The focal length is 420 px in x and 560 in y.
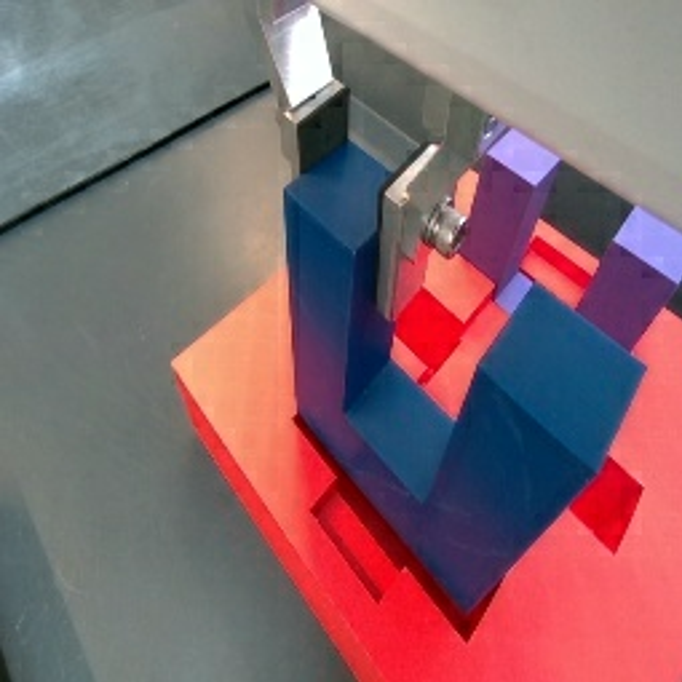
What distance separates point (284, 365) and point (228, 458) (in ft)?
0.148

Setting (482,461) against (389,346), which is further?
(389,346)

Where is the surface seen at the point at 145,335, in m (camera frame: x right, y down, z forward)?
(-0.137, -0.003, 0.290)

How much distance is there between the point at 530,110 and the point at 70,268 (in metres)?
0.344

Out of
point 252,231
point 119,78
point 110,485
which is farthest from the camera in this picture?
point 119,78

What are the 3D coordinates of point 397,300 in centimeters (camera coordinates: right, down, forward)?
(1.8, -1.0, 13.7)

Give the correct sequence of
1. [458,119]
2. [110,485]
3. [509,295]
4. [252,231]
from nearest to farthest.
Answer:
[458,119], [110,485], [509,295], [252,231]

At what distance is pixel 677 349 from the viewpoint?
0.235 meters

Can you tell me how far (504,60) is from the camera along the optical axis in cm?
6.7

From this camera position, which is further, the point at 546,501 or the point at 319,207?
the point at 319,207

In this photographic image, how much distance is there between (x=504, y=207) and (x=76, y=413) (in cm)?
27.3

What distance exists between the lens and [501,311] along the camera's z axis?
0.843 ft

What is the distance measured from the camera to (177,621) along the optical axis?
0.208m

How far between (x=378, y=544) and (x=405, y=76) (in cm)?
34.5

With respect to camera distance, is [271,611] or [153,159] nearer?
[271,611]

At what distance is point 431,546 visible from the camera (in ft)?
0.546

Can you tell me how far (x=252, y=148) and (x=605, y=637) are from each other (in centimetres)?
37.6

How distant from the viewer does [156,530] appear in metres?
0.228

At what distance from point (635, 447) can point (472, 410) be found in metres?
0.145

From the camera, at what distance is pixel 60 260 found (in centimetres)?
31.9

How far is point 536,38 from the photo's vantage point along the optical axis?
0.205 ft

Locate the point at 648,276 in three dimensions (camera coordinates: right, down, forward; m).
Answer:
(0.139, -0.022, 0.189)

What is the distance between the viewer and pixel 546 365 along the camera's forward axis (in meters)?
0.104
